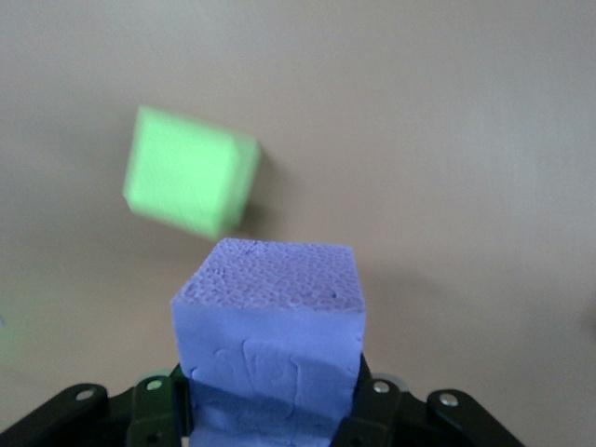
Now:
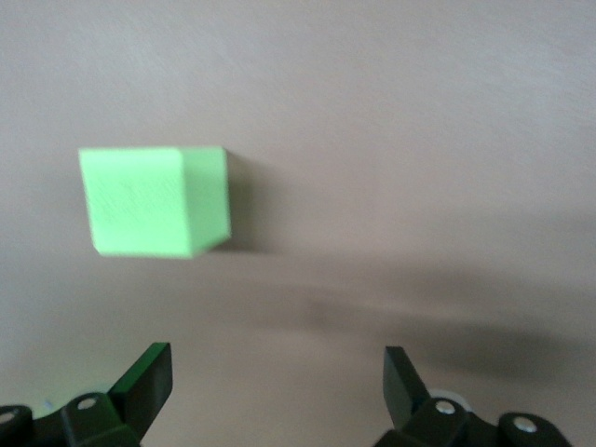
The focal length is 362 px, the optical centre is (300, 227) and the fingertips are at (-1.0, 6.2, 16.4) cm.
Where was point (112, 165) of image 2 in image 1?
[171, 135]
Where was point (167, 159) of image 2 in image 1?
[223, 147]
